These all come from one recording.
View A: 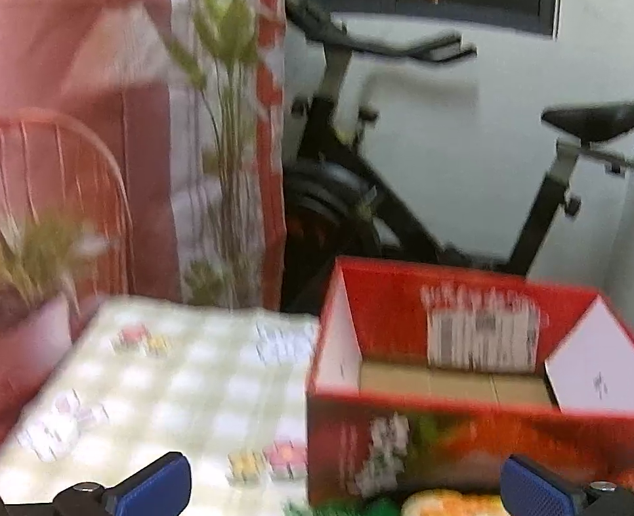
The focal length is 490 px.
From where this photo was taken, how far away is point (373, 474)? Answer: 34.4 cm
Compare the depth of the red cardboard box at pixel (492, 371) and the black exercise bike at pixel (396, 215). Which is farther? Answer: the black exercise bike
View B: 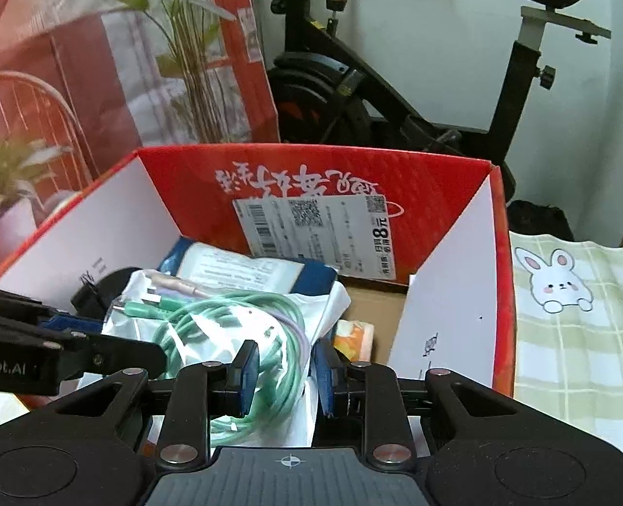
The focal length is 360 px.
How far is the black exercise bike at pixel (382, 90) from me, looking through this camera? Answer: 84.7 cm
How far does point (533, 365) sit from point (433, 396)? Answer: 20.8 cm
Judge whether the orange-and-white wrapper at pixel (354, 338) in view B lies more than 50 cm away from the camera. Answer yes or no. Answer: no
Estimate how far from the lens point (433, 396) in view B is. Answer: 7.8 cm
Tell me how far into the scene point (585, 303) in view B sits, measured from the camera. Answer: 25.9 cm
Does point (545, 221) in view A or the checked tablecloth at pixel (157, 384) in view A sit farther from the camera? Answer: point (545, 221) in view A
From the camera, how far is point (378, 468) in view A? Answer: 34.1 cm
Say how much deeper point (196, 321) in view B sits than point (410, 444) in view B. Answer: 11.0 cm
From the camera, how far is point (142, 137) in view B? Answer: 66.0 cm
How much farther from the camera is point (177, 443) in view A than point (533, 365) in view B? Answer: 21.4 cm
